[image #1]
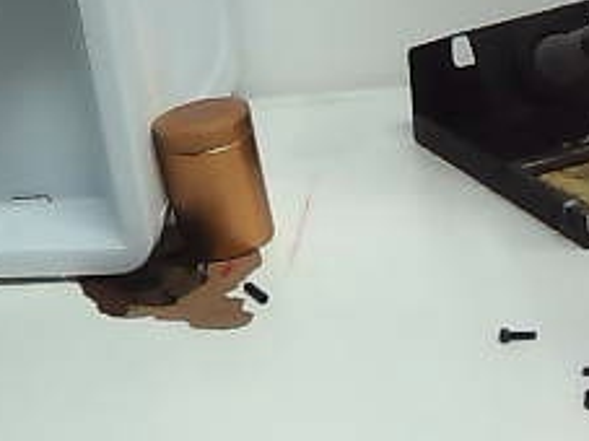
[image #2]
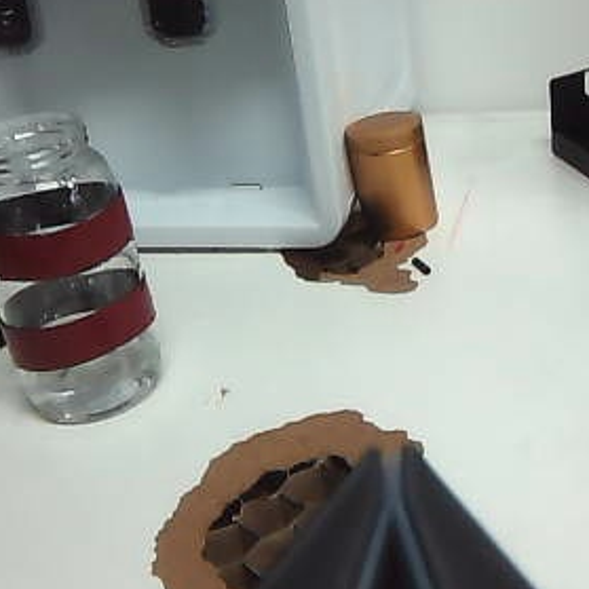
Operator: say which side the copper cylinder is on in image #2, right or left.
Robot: right
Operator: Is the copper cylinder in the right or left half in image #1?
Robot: left
